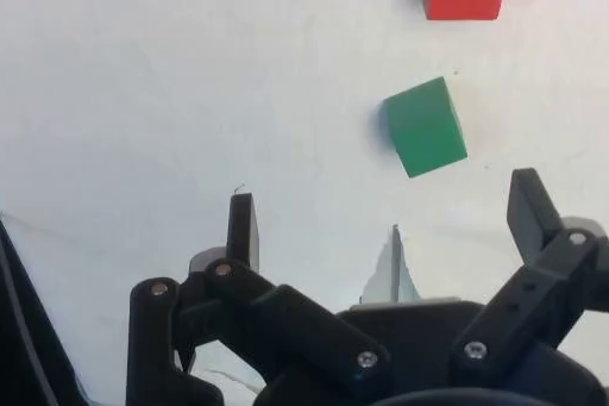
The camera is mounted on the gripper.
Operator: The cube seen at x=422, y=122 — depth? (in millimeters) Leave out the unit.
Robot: 563
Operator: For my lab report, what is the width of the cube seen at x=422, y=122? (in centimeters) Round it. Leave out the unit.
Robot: 5
